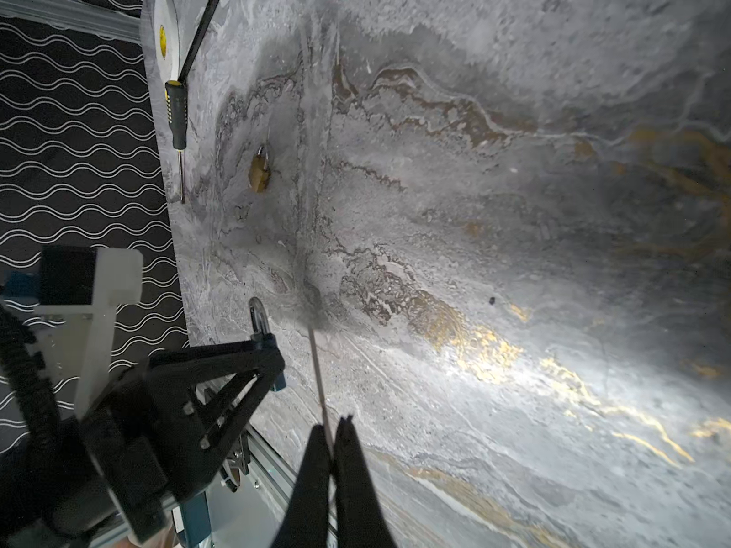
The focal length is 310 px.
Question: depth of the small brass padlock seen at <259, 168>
(Unit: millimetres) Number only.
Answer: 271

Question: camera distance: the key seen at <316, 365> less than pixel <634, 356>?
Answer: no

Question: At what distance from the camera does pixel <270, 279> appear? (Unit: millimetres) Number only.
Answer: 314

Question: Which of pixel <411, 492> and pixel <659, 20> is the camera farther from?
Answer: pixel <411, 492>

Question: From the camera, how far is pixel <422, 511>? (Unit: millimetres) Number only.
Answer: 204

Question: Tell me the distance from the viewpoint to pixel <482, 484>. (Unit: millimetres) Number only.
Answer: 168

